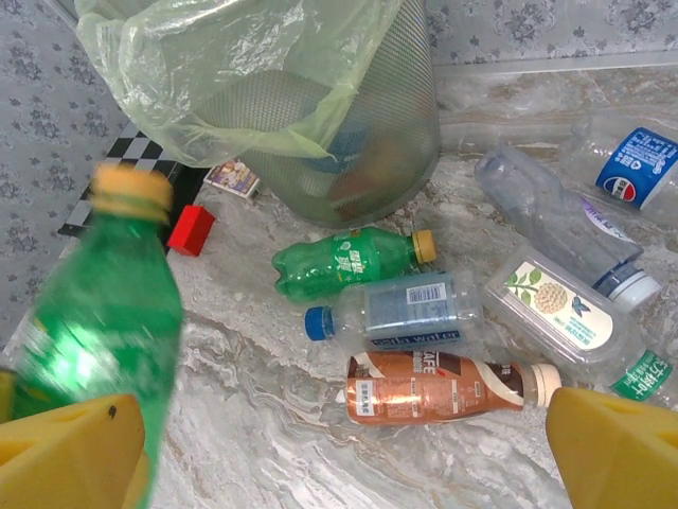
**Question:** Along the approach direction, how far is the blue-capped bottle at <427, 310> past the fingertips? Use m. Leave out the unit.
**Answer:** 0.220

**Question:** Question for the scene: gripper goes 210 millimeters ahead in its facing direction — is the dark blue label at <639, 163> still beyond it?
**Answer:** Yes

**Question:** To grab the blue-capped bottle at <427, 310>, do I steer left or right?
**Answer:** right

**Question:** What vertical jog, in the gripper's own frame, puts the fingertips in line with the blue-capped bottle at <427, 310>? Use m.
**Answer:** down by 0.115

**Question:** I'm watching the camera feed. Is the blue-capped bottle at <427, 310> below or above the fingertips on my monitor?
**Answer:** Above

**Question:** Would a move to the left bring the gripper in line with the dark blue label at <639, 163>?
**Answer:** No

